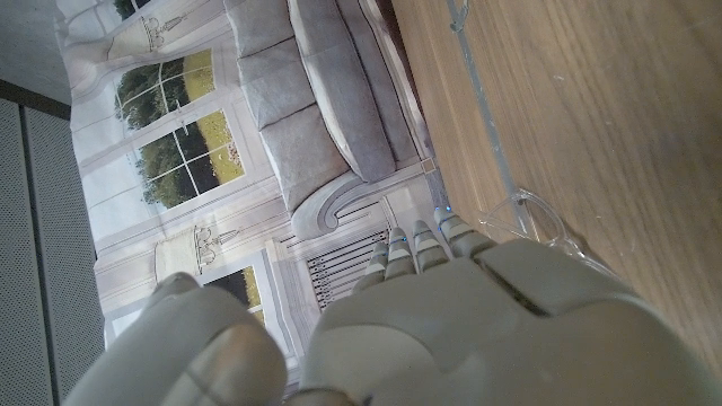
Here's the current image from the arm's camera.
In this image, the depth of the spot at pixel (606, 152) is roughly 0.149 meters.
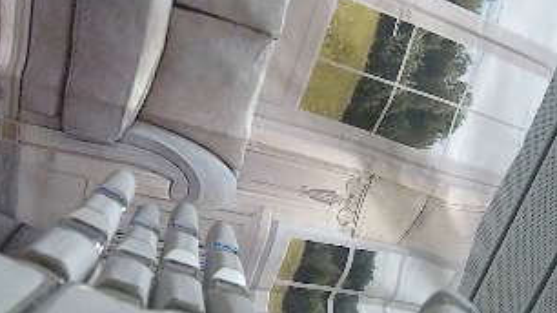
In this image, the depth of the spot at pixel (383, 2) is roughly 0.623 meters.
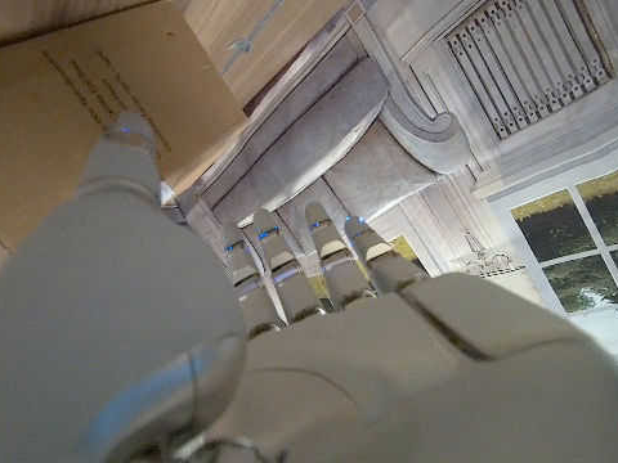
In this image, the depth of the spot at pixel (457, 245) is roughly 0.685 meters.
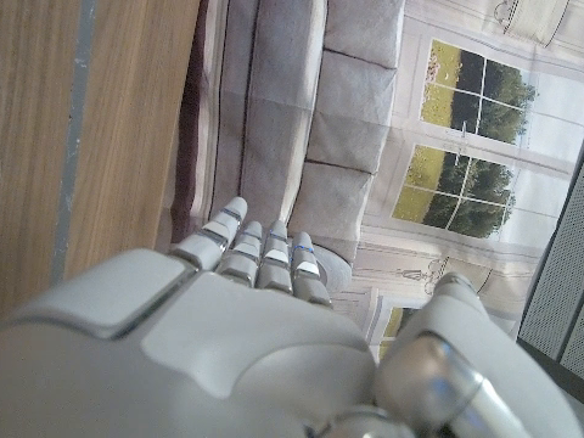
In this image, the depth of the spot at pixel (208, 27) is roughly 0.511 meters.
